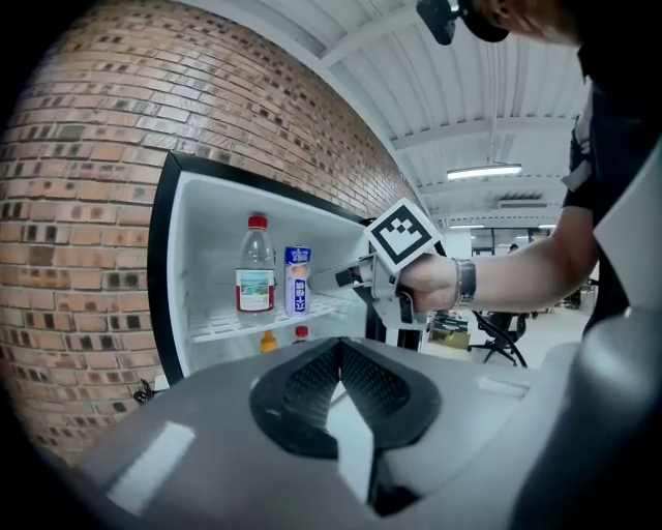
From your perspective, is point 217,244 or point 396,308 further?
point 217,244

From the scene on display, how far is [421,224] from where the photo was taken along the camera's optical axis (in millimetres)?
157

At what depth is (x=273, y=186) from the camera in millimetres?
201

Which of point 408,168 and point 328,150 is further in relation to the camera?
point 408,168

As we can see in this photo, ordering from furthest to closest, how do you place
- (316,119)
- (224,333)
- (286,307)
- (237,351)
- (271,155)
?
(316,119) > (271,155) > (237,351) > (286,307) > (224,333)

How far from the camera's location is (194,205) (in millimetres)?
167

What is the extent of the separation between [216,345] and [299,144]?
890 mm

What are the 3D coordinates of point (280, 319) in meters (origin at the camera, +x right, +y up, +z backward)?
(-0.098, -0.105, -0.271)

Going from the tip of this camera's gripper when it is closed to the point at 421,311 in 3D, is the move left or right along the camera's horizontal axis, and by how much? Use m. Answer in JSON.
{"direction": "right", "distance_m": 0.113}

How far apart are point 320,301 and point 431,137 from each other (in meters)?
2.439

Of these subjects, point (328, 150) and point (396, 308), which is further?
point (328, 150)

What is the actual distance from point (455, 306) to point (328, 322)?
1.191 feet

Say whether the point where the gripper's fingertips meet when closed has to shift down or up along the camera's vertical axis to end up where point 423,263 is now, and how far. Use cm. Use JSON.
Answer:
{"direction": "up", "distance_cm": 5.2}

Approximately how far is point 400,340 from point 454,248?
5634 mm

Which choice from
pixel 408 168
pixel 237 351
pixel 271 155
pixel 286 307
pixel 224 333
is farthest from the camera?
pixel 408 168

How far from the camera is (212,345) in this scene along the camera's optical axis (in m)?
0.291

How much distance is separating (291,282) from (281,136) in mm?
723

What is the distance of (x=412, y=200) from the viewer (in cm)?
237.8

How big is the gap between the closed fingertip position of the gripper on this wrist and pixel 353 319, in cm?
31.7

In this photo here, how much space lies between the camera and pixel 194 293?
0.885ft

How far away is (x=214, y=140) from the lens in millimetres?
392

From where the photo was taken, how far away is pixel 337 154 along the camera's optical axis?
90.4 cm

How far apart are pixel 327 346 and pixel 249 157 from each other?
0.700 metres

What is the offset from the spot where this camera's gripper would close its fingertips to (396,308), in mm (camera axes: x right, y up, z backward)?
(77, -10, -89)

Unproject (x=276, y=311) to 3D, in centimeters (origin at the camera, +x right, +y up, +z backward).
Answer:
(-12.4, -10.5, -31.8)

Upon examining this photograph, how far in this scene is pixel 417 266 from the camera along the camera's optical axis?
174 mm

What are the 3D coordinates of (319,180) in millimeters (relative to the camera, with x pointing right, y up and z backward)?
(-81, 443, -788)
